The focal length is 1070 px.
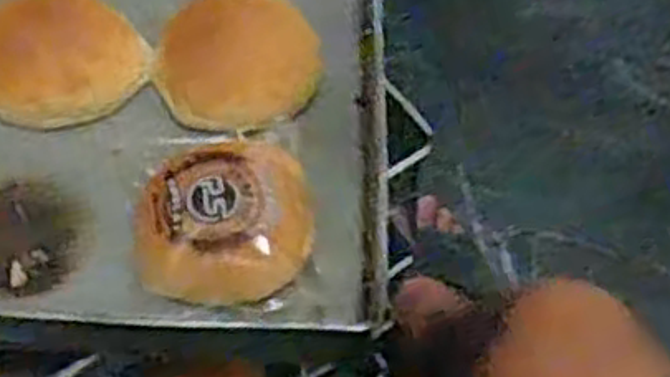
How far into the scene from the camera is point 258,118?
637 mm

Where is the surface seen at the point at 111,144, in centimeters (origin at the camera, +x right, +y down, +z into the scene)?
(-13.7, -2.7, 64.5)

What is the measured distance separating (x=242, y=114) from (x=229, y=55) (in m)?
0.041

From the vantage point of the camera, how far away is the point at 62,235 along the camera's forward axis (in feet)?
2.012

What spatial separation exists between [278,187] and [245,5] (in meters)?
0.132

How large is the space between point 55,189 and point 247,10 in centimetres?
16.1

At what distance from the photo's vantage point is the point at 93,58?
641 mm

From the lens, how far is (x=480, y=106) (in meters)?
0.672

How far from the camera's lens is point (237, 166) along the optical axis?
0.587 metres

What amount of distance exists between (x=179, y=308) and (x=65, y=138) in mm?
147

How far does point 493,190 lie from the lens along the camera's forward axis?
2.244ft

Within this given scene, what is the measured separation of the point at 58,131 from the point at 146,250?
0.373ft

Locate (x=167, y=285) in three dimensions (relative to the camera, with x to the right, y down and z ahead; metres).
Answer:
(-0.091, 0.053, 0.577)

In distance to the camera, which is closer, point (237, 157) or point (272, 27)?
point (237, 157)

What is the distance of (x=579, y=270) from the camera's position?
690 mm

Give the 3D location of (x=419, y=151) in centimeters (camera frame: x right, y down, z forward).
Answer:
(5.3, -2.4, 68.5)

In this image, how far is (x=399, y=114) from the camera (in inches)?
26.86

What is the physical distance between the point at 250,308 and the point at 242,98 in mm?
142

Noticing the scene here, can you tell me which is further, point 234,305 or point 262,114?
point 262,114

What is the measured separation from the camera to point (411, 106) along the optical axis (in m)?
0.679
